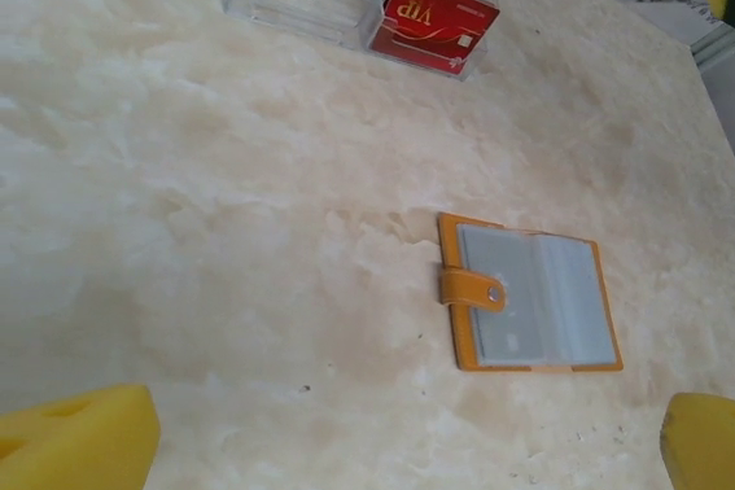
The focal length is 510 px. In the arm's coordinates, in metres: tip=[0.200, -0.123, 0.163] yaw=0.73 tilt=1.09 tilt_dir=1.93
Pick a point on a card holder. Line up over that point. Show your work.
Card holder: at (529, 293)
Where the gripper would land: (192, 466)
Error right in the picture ≈ 0.196 m
Error up in the picture ≈ 0.117 m
Picture right, in the arm's axes = (cos(yaw), sin(yaw)) = (cos(0.73), sin(0.73)) = (0.745, 0.667)
Picture up, in the arm's axes = (-sin(yaw), cos(yaw)) = (-0.667, 0.745)
Move = error right × picture right + error up × picture up = 0.196 × (0.745, 0.667) + 0.117 × (-0.667, 0.745) = (0.068, 0.218) m
Goal = tip + move = (0.200, -0.123) + (0.068, 0.218) = (0.268, 0.095) m
Length of the move = √(0.068² + 0.218²) = 0.228 m
Lined up before the move (within 0.02 m)? 0.228 ≥ 0.02, so no
